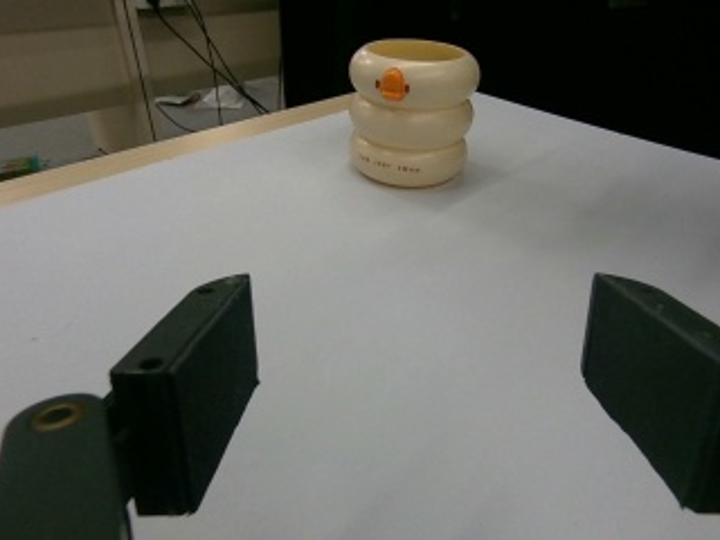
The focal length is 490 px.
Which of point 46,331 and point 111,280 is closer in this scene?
point 46,331

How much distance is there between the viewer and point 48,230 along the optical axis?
0.340 m

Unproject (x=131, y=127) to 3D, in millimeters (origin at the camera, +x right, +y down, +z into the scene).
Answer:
(-818, -513, 1785)

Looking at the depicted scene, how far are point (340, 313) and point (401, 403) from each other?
2.76 inches

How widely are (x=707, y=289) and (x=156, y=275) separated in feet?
1.154

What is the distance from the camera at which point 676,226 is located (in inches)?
14.70

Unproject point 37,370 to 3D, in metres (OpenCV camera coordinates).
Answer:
(-0.155, 0.048, 0.241)

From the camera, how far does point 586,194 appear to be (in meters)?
0.411

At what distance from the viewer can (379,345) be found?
0.260 meters

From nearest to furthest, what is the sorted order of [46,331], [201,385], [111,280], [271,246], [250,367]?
[201,385], [250,367], [46,331], [111,280], [271,246]

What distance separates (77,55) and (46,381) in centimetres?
161.3

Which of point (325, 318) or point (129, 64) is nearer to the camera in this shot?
point (325, 318)

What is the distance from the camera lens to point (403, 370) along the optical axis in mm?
246

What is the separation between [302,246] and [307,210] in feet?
0.160

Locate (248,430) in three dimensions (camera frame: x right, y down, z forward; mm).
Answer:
(-49, 70, 216)

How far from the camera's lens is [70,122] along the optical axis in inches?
81.73

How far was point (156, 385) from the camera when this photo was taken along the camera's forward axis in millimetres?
67

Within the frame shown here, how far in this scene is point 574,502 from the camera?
19.1 centimetres

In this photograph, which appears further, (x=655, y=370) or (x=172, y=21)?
(x=172, y=21)

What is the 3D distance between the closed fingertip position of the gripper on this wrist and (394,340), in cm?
15.3

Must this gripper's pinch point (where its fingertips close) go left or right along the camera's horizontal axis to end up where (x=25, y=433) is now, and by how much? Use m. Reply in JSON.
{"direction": "left", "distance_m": 0.056}

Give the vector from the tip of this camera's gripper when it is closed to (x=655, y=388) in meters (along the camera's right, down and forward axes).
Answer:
(0.035, 0.012, -0.033)

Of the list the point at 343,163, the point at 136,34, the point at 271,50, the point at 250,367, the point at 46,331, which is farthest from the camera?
the point at 271,50

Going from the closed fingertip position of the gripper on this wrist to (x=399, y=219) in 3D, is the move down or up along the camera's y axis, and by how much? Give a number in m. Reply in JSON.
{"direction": "up", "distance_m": 0.045}

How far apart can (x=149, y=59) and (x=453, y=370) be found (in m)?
1.693

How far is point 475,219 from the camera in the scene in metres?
0.370

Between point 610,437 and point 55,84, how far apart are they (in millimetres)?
1762
